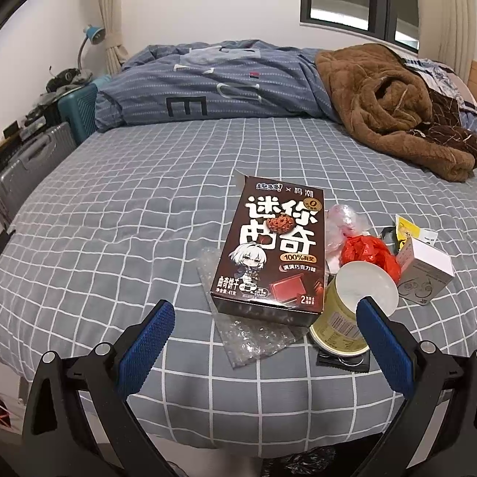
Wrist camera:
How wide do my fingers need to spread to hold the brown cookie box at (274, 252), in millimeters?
90 millimeters

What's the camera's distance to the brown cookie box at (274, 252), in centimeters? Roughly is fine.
20 centimeters

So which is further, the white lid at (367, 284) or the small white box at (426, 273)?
the small white box

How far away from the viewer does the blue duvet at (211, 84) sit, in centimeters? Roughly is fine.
65 centimeters

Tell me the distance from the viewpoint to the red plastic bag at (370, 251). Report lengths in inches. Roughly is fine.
9 inches

